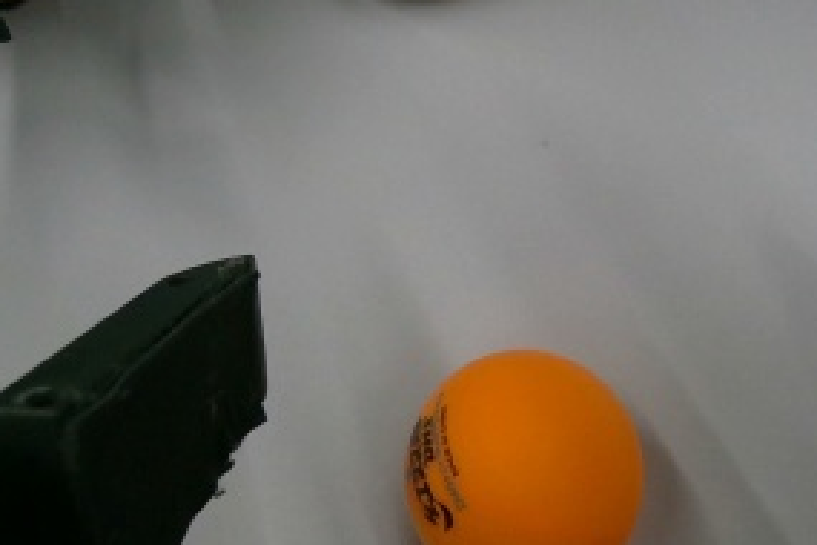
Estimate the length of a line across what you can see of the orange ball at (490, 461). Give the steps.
True span ≈ 3.7 cm
Opposite edges: (408, 461), (640, 461)
Span in pixels = 640 − 408 = 232 px
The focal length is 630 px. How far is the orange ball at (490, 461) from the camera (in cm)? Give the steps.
Depth = focal length × true span / span in pixels = 630 × 3.7 / 232 = 10.0 cm
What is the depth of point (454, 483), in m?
0.091
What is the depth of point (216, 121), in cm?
18.9
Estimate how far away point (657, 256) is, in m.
0.152
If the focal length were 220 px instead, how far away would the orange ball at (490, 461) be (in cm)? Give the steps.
Depth = focal length × true span / span in pixels = 220 × 3.7 / 232 = 3.5 cm
